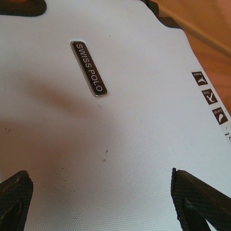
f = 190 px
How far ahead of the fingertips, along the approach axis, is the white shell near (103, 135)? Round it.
Close to 0.05m.
